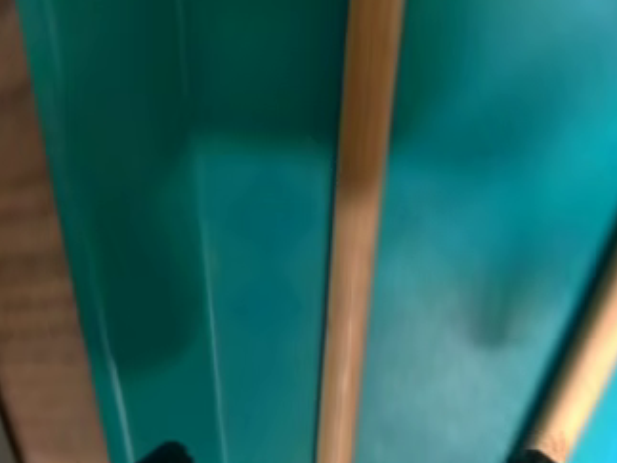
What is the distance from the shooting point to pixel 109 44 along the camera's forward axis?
0.285 feet

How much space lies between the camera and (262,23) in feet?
0.291

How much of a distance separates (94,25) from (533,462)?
85 millimetres

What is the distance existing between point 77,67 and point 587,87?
0.230 feet

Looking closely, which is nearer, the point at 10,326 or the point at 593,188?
the point at 593,188

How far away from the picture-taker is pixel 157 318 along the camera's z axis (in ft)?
0.349

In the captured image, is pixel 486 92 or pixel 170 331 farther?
pixel 170 331

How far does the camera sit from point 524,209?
0.312 feet

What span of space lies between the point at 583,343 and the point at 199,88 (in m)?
0.075

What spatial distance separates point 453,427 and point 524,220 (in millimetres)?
44

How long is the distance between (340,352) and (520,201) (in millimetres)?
40

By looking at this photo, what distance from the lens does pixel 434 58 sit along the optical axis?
8.7 cm

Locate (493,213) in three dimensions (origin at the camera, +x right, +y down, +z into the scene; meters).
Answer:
(0.029, -0.003, 0.096)

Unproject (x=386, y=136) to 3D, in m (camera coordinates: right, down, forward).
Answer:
(0.012, -0.014, 0.092)

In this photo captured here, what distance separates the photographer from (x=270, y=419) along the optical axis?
0.393 ft

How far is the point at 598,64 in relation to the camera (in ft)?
0.276

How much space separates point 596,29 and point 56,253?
95 mm

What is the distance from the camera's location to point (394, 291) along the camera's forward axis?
0.342 ft

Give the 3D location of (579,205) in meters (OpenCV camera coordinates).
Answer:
(0.042, -0.004, 0.094)

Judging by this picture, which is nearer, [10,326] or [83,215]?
[83,215]

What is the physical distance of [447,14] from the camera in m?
0.084
